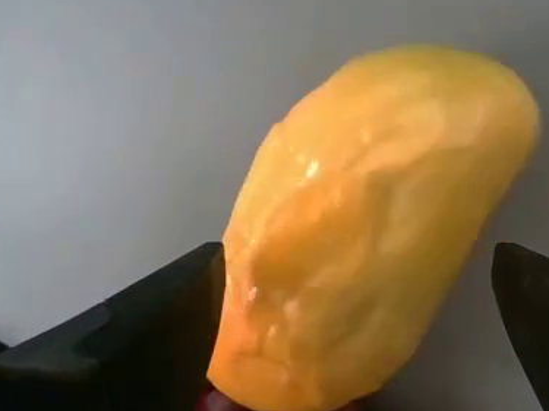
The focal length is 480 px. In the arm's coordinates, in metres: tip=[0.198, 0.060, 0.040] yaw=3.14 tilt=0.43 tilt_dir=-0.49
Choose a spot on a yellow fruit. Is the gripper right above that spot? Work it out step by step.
Yellow fruit: pixel (374, 228)
Going straight down, the gripper lands at: (361, 262)
Error right in the picture ≈ 0.005 m
Error up in the picture ≈ 0.010 m
Picture right, in the arm's axes = (cos(yaw), sin(yaw)) = (cos(3.14), sin(3.14)) = (-1.000, 0.002)
Picture up, in the arm's axes = (-sin(yaw), cos(yaw)) = (-0.002, -1.000)
Move = error right × picture right + error up × picture up = 0.005 × (-1.000, 0.002) + 0.010 × (-0.002, -1.000) = (-0.005, -0.010) m
Goal = tip + move = (0.198, 0.060) + (-0.005, -0.010) = (0.193, 0.050) m
Distance to move = √((-0.005)² + (-0.010)²) = 0.011 m
Lined up (within 0.02 m)? 0.011 < 0.02, so yes
